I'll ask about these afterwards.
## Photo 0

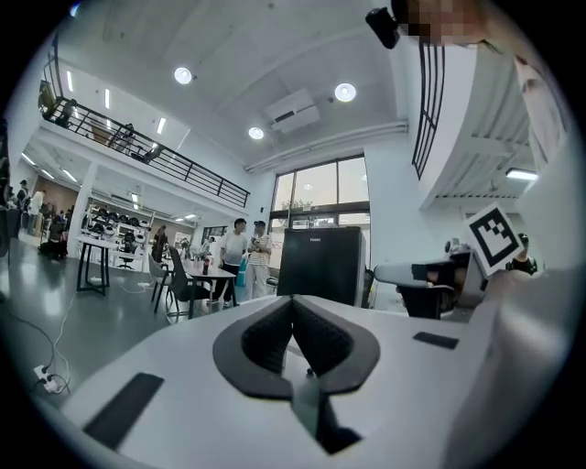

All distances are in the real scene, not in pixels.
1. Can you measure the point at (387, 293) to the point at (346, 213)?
about 2.32 m
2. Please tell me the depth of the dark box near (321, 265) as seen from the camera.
about 0.62 m
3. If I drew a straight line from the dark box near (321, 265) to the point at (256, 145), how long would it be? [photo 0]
about 5.93 m
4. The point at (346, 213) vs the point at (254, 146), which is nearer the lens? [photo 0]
the point at (346, 213)
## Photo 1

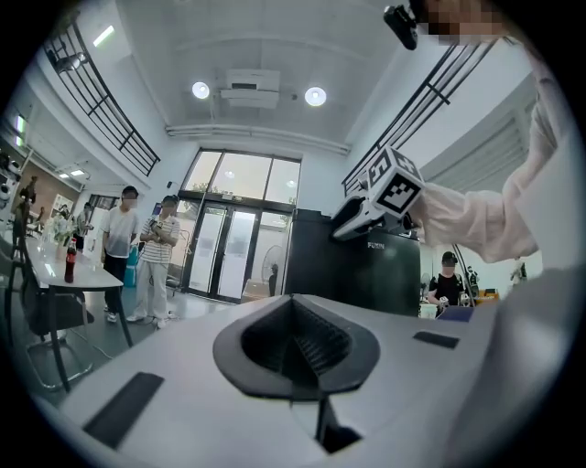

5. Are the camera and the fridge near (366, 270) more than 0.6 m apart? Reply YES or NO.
NO
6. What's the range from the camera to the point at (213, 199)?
about 3.36 m
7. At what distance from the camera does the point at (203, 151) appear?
about 3.78 m
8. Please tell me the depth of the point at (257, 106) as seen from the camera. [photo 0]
about 3.54 m
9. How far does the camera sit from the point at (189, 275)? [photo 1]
about 2.96 m
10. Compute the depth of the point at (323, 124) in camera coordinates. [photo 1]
about 3.74 m
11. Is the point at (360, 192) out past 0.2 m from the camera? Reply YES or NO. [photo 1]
YES
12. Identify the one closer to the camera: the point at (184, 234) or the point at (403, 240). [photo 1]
the point at (403, 240)
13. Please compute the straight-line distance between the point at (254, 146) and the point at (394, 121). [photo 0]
about 5.10 m
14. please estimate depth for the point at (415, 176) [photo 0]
about 2.66 m
